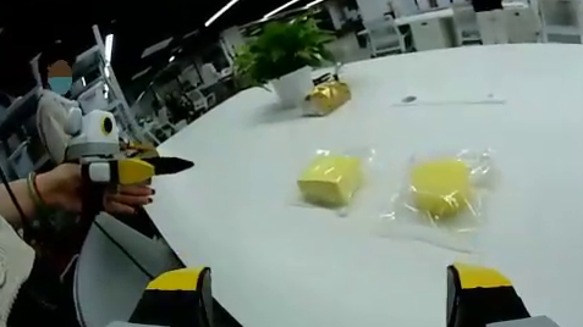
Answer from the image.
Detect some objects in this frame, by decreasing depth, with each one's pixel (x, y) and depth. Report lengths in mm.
- gray chair: [203, 103], 5039 mm
- gray chair: [384, 37], 3216 mm
- gray chair: [465, 18], 2421 mm
- green potted plant: [281, 54], 788 mm
- gold foil package: [328, 97], 735 mm
- yellow sponge: [329, 179], 375 mm
- yellow sponge: [441, 188], 278 mm

